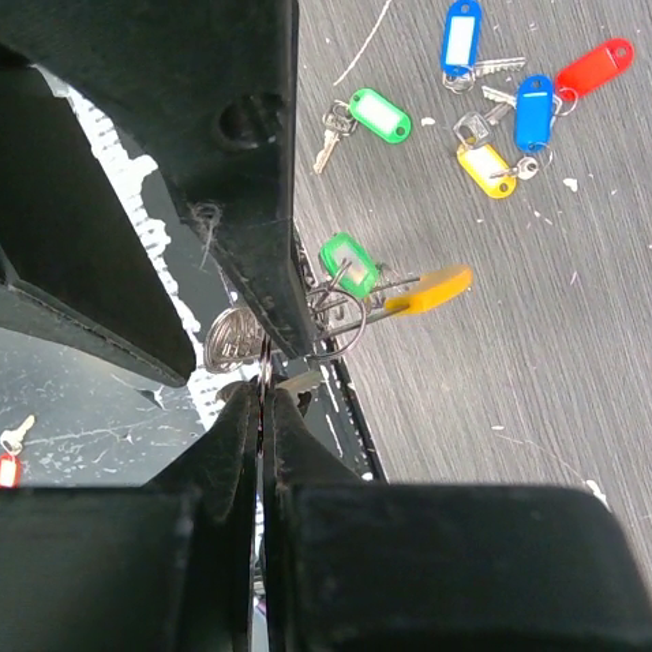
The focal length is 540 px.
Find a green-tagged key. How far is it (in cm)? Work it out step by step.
Pixel: (373, 109)
Opposite edges: (353, 95), (407, 136)
Size in the image = sqrt((407 - 353)**2 + (136 - 95)**2) = 68 px
Real size ~ 4.8 cm
Distance = focal length * real size / size in the image = 540 * 4.8 / 68 = 38.1 cm
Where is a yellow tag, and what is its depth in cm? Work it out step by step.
Pixel: (482, 161)
Opposite edges: (471, 149), (511, 194)
Size in the image = sqrt((511 - 471)**2 + (194 - 149)**2) = 60 px
Real size ~ 4.2 cm
Distance = focal length * real size / size in the image = 540 * 4.2 / 60 = 37.8 cm
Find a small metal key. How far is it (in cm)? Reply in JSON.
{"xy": [338, 123], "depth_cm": 38.9}
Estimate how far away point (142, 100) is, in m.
0.050
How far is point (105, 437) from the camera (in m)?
0.501
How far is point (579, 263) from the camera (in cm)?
37.1
